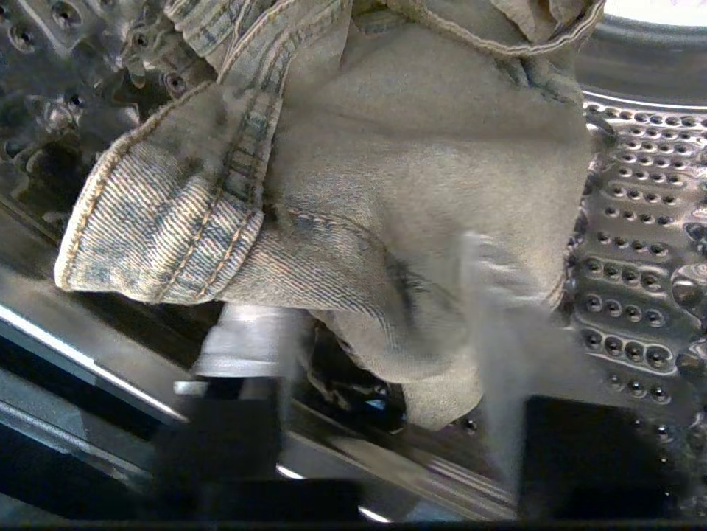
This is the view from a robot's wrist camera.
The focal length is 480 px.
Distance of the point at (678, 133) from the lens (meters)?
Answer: 0.352
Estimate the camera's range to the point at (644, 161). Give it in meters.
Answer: 0.343
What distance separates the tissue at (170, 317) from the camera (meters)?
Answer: not in view
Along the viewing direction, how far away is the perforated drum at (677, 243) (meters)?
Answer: 0.303
